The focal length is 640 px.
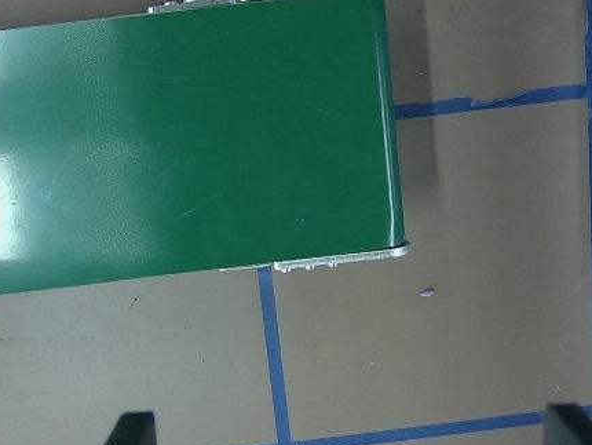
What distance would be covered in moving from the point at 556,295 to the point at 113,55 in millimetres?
344

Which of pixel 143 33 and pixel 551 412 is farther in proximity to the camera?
pixel 143 33

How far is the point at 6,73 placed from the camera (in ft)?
1.172

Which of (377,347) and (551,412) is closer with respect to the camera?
(551,412)

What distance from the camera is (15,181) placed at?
37.0cm

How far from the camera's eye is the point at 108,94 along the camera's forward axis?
0.360 m

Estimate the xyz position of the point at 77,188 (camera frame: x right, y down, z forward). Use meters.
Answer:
(-0.127, -0.020, 0.371)

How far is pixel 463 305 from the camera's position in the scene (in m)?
0.464

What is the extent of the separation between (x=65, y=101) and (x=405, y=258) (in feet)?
0.814

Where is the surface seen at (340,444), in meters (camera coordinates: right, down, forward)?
(0.034, 0.166, 0.489)

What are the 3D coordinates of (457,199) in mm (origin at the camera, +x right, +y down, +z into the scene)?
(113, -16, 445)

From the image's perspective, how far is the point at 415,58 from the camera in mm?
421

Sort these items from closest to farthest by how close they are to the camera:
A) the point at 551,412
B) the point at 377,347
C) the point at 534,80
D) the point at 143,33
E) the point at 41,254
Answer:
1. the point at 551,412
2. the point at 143,33
3. the point at 41,254
4. the point at 534,80
5. the point at 377,347

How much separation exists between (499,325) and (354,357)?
4.25 inches

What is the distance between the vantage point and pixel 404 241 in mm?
383

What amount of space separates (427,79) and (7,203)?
0.905 feet

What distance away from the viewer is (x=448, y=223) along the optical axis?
44.9cm

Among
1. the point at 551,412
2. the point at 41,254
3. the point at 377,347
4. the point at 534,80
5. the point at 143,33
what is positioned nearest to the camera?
the point at 551,412

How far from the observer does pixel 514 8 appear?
0.414 metres

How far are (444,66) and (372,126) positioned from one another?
0.094 m

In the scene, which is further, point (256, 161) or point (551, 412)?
point (256, 161)

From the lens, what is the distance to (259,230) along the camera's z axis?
37.6 cm

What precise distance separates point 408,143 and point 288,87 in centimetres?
11.3
